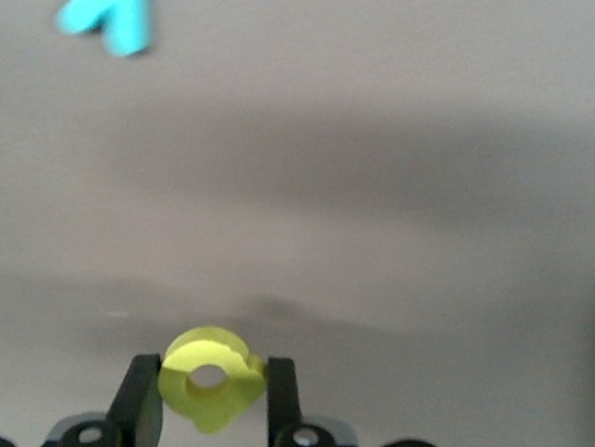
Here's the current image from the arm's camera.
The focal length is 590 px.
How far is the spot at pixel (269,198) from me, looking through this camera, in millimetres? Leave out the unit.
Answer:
186
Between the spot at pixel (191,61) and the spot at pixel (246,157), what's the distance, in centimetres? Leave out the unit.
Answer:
3.4
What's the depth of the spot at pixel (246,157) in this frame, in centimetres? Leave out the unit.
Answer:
18.2
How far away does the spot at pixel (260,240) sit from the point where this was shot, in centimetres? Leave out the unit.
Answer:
19.1
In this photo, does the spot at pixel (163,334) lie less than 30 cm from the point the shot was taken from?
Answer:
yes
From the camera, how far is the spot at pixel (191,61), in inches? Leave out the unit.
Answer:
6.7
